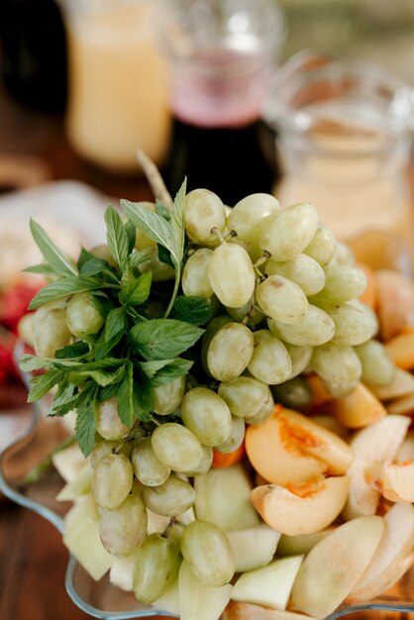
distance the green leaf seen at (64, 288) and the pale green grape seen at (155, 568)
A. 0.13 m B. 0.27 m C. 0.19 m
A
distance the peach slice seen at (294, 449) and the sliced fruit seen at (367, 453)
Round it.
0.04 m
distance the spot at (128, 381) and the spot at (101, 447)
Round it.
0.04 m
distance the spot at (207, 216) and the spot at (282, 481)
A. 0.24 m B. 0.13 m
B
i need the depth for the green leaf seen at (64, 288)
A. 0.50 m B. 1.96 m C. 0.99 m D. 3.89 m
A
Would you say the sliced fruit seen at (367, 453) sits under 1 m away from the camera?
A. Yes B. No
A
